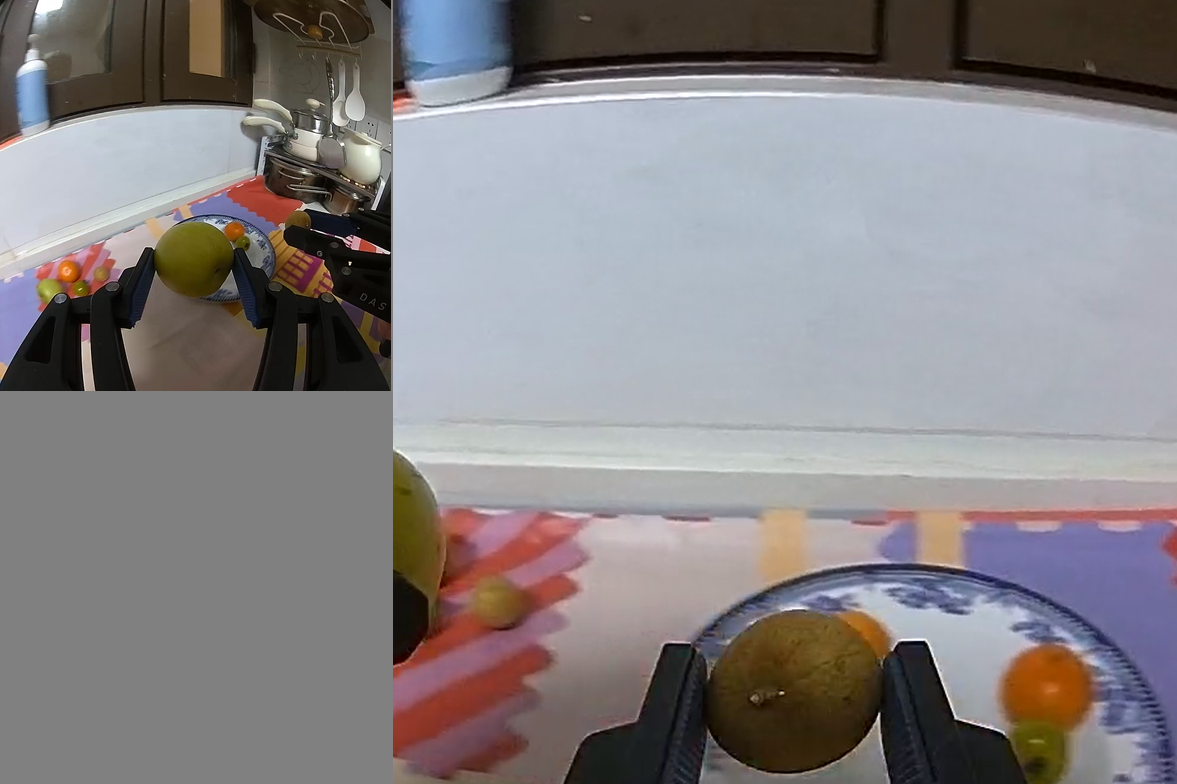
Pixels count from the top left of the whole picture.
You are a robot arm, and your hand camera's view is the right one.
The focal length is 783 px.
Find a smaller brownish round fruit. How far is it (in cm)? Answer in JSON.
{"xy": [796, 705], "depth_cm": 10.2}
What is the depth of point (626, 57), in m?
0.404
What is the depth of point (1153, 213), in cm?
37.2
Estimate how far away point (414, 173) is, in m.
0.368
